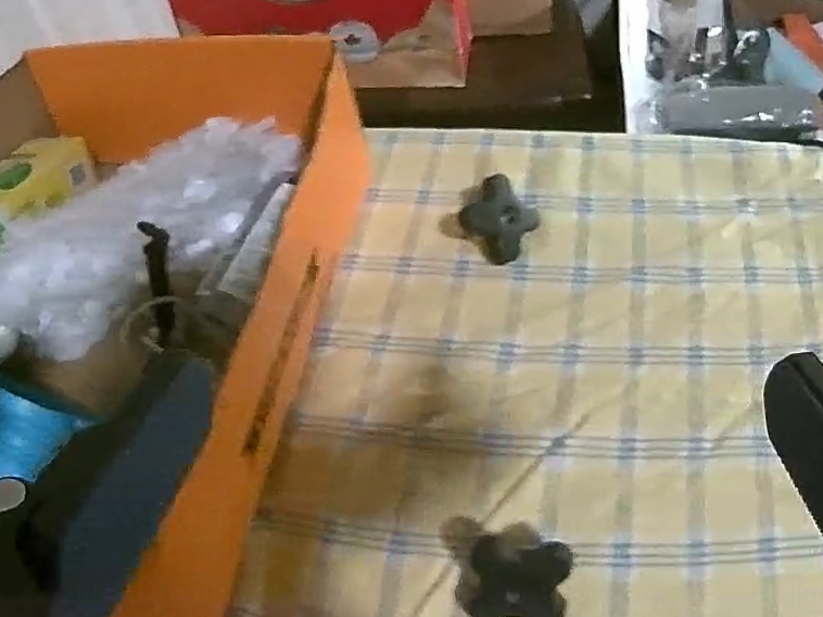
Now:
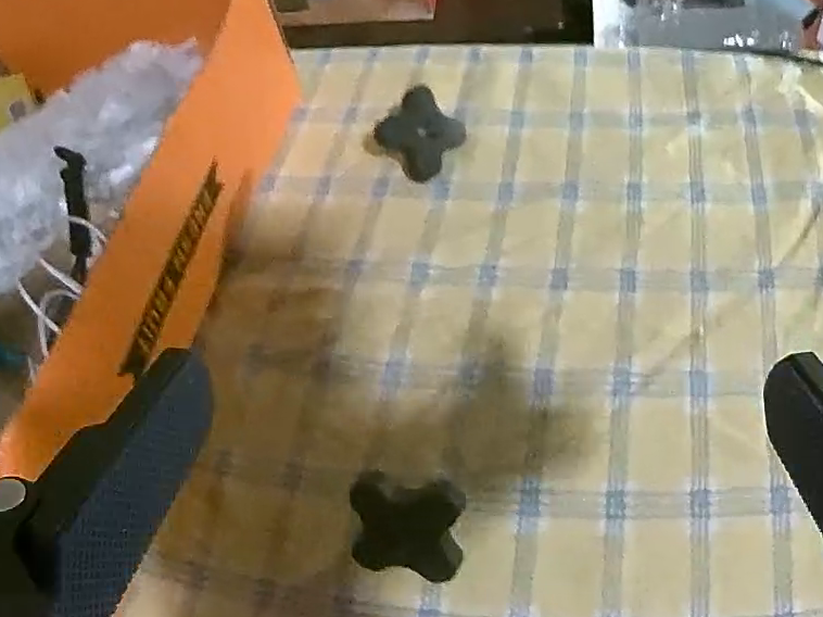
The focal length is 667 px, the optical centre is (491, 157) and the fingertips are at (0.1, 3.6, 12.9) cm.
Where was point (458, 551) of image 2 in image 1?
[563, 602]
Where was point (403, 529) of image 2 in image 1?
[518, 586]
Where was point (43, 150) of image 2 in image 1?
[126, 224]
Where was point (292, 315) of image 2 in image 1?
[386, 390]
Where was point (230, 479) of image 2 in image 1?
[336, 546]
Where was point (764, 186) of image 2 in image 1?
[809, 268]
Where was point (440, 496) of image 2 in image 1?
[552, 556]
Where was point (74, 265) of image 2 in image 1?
[155, 337]
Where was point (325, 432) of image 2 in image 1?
[428, 501]
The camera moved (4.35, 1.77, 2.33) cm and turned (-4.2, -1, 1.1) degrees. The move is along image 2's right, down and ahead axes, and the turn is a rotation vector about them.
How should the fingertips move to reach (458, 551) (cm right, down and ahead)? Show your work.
In image 1: (563, 602)
Lens distortion: too large to triangulate
Estimated depth ≈ 19.1 cm
Right of the camera ≈ -1.1 cm
Down from the camera ≈ 12.9 cm
From the fingertips = (right, down, depth) - fingertips = (-1.1, 12.9, 19.1) - (0.1, 3.6, 12.9) = (-1.2, 9.3, 6.2) cm
Would closing now pinch that exact spot? no
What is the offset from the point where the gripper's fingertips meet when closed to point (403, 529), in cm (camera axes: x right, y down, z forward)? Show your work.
In image 1: (518, 586)
Lens distortion: too large to triangulate
Estimated depth ≈ 18.8 cm
Right of the camera ≈ -2.8 cm
Down from the camera ≈ 11.9 cm
From the fingertips = (right, down, depth) - fingertips = (-2.8, 11.9, 18.8) - (0.1, 3.6, 12.9) = (-2.9, 8.3, 5.9) cm
Would closing now pinch that exact spot? no
